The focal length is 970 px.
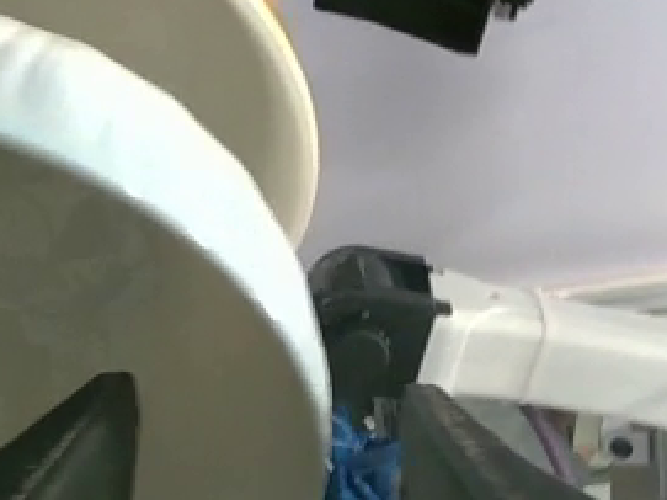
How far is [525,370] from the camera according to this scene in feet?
1.764

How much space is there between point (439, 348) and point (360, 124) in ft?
1.076

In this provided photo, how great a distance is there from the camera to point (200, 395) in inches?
5.78

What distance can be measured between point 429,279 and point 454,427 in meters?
0.438

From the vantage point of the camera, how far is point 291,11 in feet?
2.444

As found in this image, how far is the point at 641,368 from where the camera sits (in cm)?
53.9

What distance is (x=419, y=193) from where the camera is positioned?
860mm

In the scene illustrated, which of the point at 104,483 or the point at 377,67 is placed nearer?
the point at 104,483

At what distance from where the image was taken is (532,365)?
0.537 meters

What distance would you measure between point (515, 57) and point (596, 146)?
0.116 meters

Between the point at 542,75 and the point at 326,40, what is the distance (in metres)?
0.176

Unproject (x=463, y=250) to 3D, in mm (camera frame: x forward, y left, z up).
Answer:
(899, -119, -1)

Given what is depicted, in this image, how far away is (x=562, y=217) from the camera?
34.68 inches

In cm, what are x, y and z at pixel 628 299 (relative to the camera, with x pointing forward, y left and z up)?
(91.4, -27.4, -4.6)

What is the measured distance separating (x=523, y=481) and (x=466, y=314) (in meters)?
0.428

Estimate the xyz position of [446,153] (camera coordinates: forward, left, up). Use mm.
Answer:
(833, -96, 81)

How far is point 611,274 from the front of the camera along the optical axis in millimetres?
925

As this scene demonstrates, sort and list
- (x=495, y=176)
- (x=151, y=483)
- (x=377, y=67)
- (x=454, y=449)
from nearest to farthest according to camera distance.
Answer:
(x=454, y=449) < (x=151, y=483) < (x=377, y=67) < (x=495, y=176)

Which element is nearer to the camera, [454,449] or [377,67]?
[454,449]

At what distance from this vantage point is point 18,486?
0.312 feet

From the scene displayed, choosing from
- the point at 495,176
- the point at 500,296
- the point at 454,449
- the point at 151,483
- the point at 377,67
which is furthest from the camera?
the point at 495,176

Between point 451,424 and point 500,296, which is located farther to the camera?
point 500,296

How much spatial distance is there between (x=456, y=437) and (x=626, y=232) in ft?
2.683
